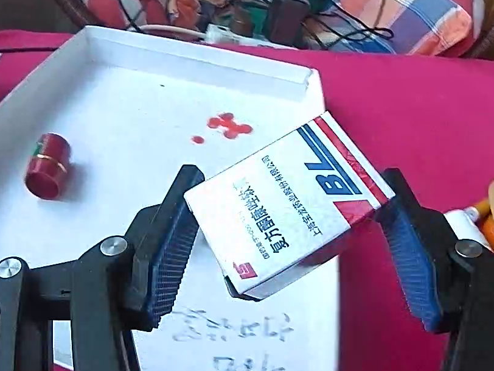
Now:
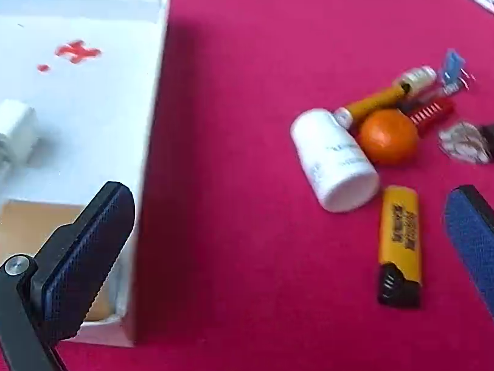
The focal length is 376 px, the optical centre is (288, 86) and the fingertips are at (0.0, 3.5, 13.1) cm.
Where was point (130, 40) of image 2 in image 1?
[279, 119]
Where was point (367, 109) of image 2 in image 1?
[491, 204]
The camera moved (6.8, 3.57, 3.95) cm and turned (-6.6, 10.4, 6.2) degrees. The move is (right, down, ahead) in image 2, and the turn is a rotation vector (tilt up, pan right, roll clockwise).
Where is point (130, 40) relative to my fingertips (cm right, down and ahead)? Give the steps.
Match in image 1: (279, 119)
Lens distortion: too large to triangulate
Estimated depth ≈ 31.2 cm
Right of the camera ≈ -14.1 cm
Down from the camera ≈ -4.1 cm
Offset = (right, down, depth) - fingertips = (-14.1, -4.1, 31.2) - (0.0, 3.5, 13.1) = (-14.1, -7.6, 18.1) cm
Between the fingers? no
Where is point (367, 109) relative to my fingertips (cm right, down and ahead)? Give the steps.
Match in image 1: (491, 204)
Lens distortion: too large to triangulate
Estimated depth ≈ 26.9 cm
Right of the camera = (x - centre x) × depth / focal length = (367 - 288) × 26.9 / 376 = 5.7 cm
Down from the camera = (y - centre y) × depth / focal length = (109 - 86) × 26.9 / 376 = 1.6 cm
Offset = (right, down, depth) - fingertips = (5.7, 1.6, 26.9) - (0.0, 3.5, 13.1) = (5.7, -1.9, 13.8) cm
Between the fingers? no
